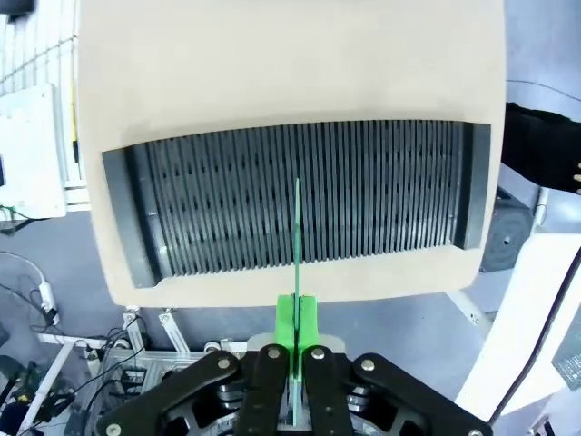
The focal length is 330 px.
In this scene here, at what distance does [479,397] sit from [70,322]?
1881mm

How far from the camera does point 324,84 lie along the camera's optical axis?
0.367m

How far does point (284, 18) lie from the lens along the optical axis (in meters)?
0.331

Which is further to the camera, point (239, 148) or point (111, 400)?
point (111, 400)

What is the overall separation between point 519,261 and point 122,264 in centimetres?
69.4

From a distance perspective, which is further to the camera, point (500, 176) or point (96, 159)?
point (500, 176)

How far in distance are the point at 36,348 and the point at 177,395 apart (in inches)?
88.22

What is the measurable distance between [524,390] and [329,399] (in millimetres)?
1035

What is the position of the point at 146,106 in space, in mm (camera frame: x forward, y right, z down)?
(351, -176, -146)

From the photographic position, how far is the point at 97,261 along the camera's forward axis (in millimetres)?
1338

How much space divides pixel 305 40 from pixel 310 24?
22 mm

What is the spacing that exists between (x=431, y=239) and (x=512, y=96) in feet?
4.725

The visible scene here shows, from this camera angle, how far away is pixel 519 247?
42.45 inches

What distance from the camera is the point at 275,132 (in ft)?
1.191

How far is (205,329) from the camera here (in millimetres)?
1511

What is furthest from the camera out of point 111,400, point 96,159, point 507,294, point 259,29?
point 111,400

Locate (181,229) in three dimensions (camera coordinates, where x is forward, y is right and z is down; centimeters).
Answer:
(39.1, -13.7, 0.4)

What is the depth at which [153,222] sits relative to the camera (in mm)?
381

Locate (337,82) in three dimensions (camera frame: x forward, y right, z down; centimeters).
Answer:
(36.7, 5.7, -17.6)

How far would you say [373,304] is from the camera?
1601 millimetres

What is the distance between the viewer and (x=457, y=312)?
170.8cm

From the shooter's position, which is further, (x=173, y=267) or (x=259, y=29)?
(x=173, y=267)

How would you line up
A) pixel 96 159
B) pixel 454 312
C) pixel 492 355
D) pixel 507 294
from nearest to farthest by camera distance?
pixel 96 159 < pixel 507 294 < pixel 492 355 < pixel 454 312
